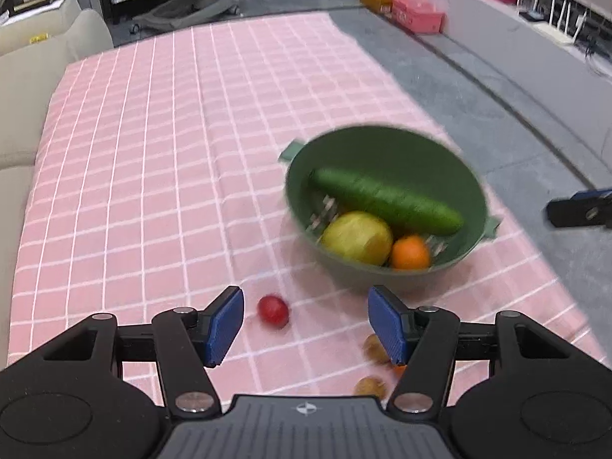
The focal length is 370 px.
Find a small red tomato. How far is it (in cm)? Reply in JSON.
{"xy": [274, 310], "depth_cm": 31.6}
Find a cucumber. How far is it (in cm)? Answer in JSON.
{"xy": [384, 199], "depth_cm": 34.6}
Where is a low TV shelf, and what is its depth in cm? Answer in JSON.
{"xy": [507, 28], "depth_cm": 142.2}
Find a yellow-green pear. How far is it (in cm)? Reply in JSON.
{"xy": [356, 236], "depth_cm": 32.5}
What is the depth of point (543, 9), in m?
1.35
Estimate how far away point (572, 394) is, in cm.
5.1
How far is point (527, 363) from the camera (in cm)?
6.5
